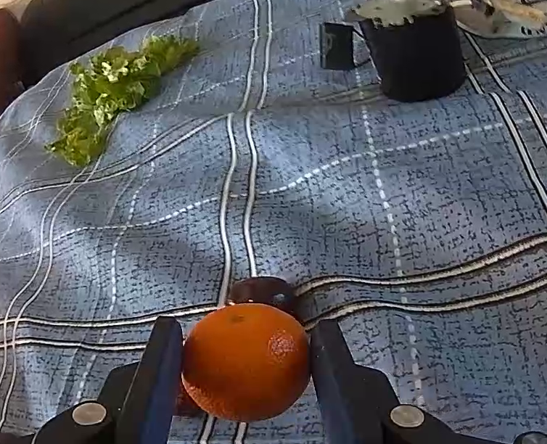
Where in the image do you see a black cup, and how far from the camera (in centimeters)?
(415, 55), 22.4 centimeters

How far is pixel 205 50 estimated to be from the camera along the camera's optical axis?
422 mm

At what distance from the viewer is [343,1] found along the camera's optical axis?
14.57 inches

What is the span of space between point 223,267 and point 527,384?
5.70 inches

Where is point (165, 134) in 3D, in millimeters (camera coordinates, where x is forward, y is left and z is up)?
(324, 80, 66)

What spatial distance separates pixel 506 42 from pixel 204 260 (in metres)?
0.233

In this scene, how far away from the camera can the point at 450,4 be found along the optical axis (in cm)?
20.9

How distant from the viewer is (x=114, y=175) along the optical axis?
1.045 feet

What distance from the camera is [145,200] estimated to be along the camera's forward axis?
0.910ft

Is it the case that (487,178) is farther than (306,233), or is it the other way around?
(306,233)

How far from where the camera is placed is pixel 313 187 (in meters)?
0.223

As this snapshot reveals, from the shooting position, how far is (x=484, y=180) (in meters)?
0.179

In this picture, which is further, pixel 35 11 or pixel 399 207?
pixel 35 11

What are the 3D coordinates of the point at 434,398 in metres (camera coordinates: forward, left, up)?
(0.131, -0.053, -0.058)

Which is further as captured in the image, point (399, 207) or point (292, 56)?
point (292, 56)

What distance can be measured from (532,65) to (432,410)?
0.202 meters

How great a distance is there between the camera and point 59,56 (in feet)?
4.653

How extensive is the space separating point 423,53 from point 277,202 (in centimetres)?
11.5
